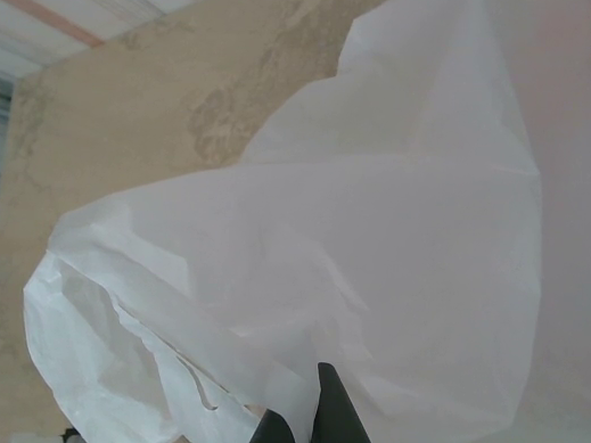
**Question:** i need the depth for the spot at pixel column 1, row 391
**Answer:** around 63.4 cm

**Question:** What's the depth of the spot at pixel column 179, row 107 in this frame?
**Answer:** around 50.2 cm

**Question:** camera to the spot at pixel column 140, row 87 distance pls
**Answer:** around 55.0 cm

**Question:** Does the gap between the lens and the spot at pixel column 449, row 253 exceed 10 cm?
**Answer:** yes

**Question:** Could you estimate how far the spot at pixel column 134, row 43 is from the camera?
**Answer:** around 57.1 cm

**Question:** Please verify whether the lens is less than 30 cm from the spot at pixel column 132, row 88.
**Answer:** no

